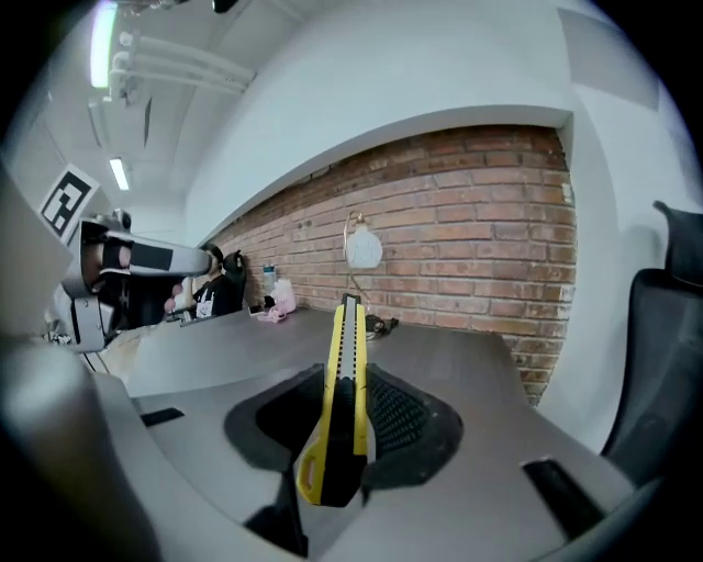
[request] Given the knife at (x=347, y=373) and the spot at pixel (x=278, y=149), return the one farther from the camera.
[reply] The spot at pixel (x=278, y=149) is more distant.
